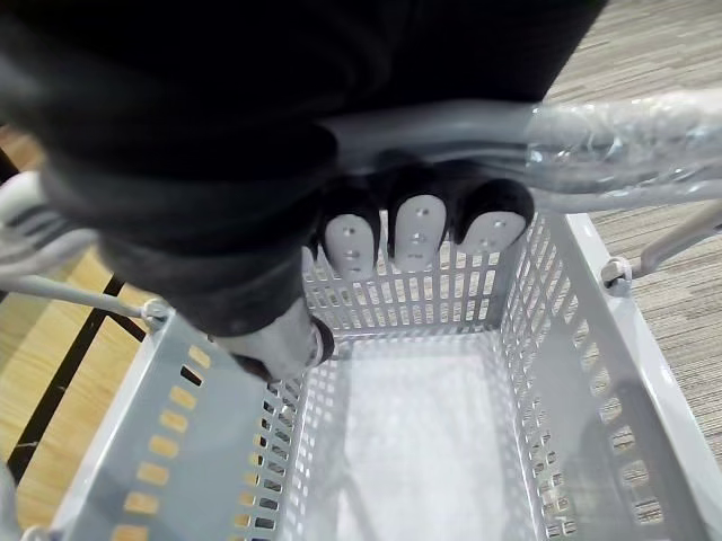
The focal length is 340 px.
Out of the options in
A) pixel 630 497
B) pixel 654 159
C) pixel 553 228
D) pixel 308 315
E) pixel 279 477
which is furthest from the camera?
pixel 279 477

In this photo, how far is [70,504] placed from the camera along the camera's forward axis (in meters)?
0.15

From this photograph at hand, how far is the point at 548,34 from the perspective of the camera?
0.06 meters

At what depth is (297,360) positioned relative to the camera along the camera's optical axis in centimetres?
9.8

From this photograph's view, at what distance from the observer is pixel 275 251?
6.6 centimetres

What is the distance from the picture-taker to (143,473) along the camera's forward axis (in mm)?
173

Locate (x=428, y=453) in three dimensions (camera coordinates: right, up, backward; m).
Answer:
(0.072, -0.164, -0.327)

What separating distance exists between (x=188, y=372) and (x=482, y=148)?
0.714 feet

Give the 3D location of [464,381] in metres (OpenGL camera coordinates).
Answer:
(0.114, -0.100, -0.348)

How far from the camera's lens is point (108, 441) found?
0.16 meters

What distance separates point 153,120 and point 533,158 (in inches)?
2.79

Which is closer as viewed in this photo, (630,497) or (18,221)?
(18,221)

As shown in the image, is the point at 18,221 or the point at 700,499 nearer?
the point at 18,221

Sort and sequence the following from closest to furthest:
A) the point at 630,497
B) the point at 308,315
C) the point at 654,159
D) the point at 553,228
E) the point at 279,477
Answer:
1. the point at 654,159
2. the point at 308,315
3. the point at 630,497
4. the point at 553,228
5. the point at 279,477

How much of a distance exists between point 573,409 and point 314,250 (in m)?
0.17

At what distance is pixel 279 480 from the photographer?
305mm

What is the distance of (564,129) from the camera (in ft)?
0.22

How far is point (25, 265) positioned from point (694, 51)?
196.9 centimetres

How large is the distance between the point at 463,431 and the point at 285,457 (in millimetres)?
172

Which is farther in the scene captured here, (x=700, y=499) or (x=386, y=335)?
(x=386, y=335)

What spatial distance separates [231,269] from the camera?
0.07 meters

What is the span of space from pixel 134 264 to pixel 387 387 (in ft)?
1.08

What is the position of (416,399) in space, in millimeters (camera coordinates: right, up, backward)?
(66, -119, -349)
